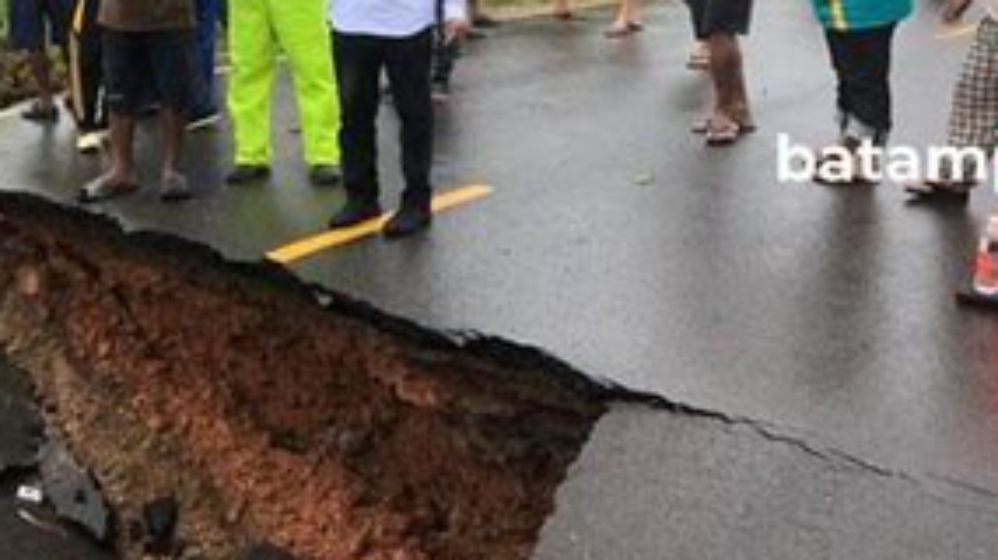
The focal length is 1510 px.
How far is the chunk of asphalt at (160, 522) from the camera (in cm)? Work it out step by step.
Edges: (160, 497), (160, 554)
Real size ≈ 22.4 cm
Apparent size = 554 - 497 = 57 px
Distance from the camera = focal length · real size / apparent size = 1510 · 22.4 / 57 = 593.4 cm
